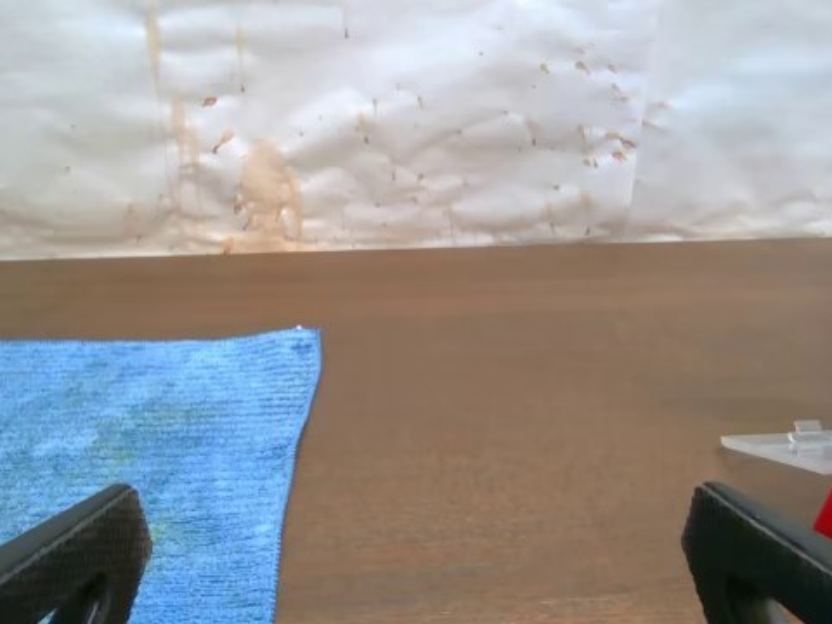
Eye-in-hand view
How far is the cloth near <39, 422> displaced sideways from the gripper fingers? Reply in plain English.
Approximately 26 cm left.
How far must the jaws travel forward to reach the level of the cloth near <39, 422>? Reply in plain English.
21 cm ahead.
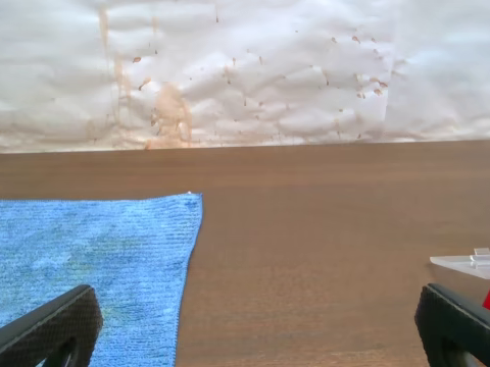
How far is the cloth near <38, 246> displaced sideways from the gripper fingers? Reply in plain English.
Approximately 26 cm left.
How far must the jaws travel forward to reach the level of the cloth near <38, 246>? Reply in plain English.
22 cm ahead.
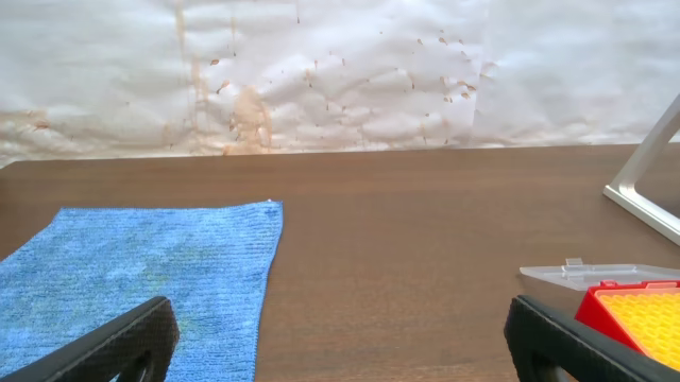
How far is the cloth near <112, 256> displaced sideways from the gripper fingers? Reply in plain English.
Approximately 26 cm left.
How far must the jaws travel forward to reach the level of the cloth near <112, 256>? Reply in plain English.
22 cm ahead.
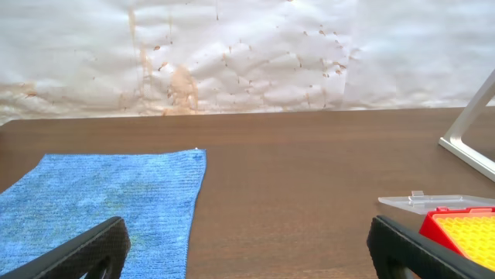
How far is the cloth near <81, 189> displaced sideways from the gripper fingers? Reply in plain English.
Approximately 26 cm left.
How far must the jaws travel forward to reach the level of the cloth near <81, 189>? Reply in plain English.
22 cm ahead.
